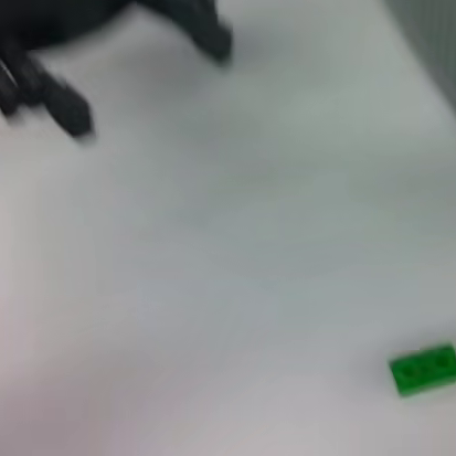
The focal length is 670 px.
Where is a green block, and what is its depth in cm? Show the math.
Pixel: (431, 368)
Edge pixels: (421, 350), (432, 387)
Span in the image = √((432 - 421)² + (387 - 350)²) = 39 px
Real span ≈ 2.1 cm
Distance = focal length · real span / span in the image = 670 · 2.1 / 39 = 36.1 cm
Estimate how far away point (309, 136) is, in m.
0.46
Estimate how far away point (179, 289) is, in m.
0.40
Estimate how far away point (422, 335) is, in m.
0.36
